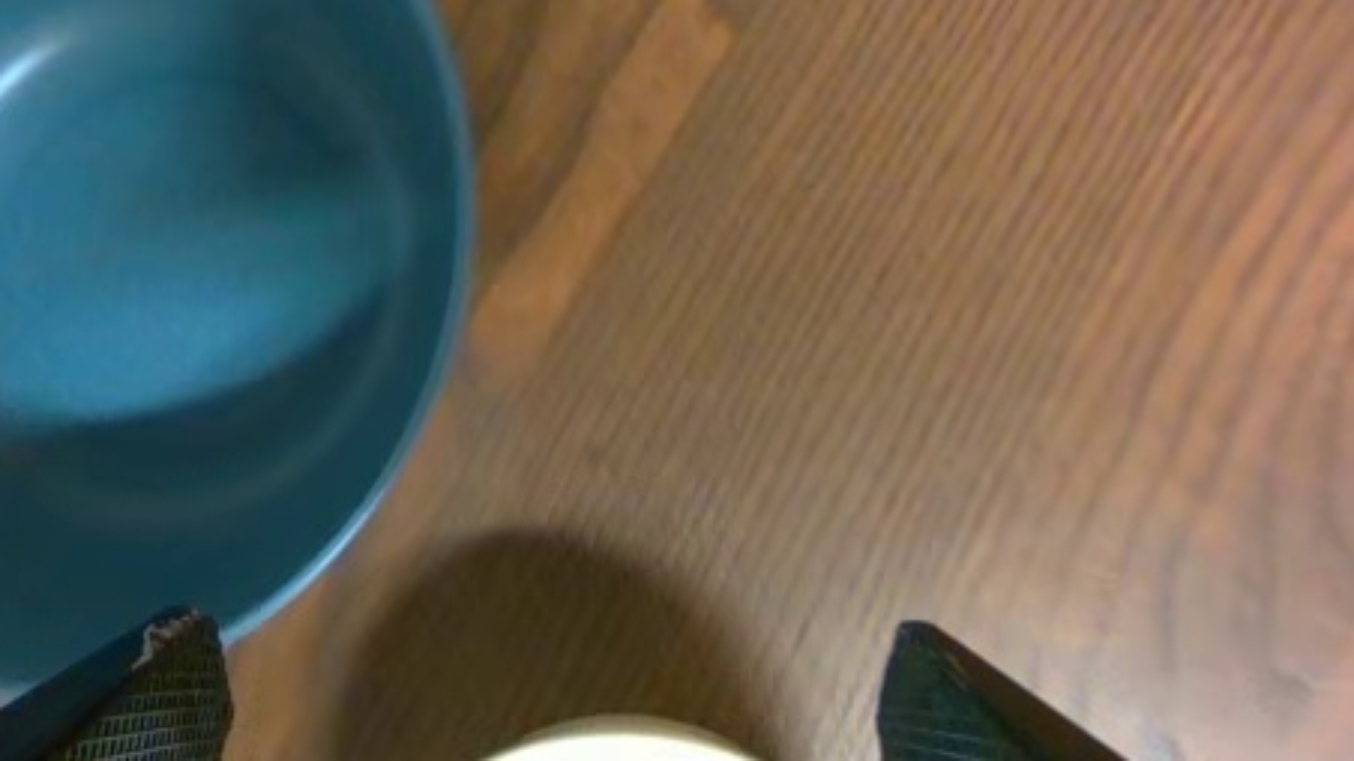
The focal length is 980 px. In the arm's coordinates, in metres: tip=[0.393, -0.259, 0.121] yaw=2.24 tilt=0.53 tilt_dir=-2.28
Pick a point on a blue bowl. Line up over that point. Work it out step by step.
Blue bowl: at (31, 211)
Spot straight below the gripper: (602, 543)
Gap right in the image ≈ -0.139 m
Gap up in the image ≈ 0.078 m
Image right, in the arm's axes = (cos(yaw), sin(yaw)) = (cos(2.24), sin(2.24)) = (-0.620, 0.784)
Image up, in the arm's axes = (-sin(yaw), cos(yaw)) = (-0.784, -0.620)
Move = gap right × image right + gap up × image up = -0.139 × (-0.620, 0.784) + 0.078 × (-0.784, -0.620) = (0.025, -0.157) m
New position = tip + move = (0.393, -0.259) + (0.025, -0.157) = (0.418, -0.416) m
Distance to move = √(0.025² + (-0.157)²) = 0.159 m
Already lined up (within 0.02 m)? 0.159 ≥ 0.02, so no
